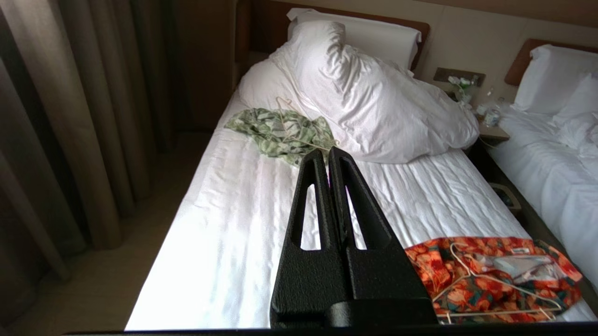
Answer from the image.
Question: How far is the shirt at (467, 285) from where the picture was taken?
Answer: 76.5 cm

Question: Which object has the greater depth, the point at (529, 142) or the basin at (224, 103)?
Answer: No basin in view, so I can't say.

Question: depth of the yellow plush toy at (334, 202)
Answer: I don't see a yellow plush toy.

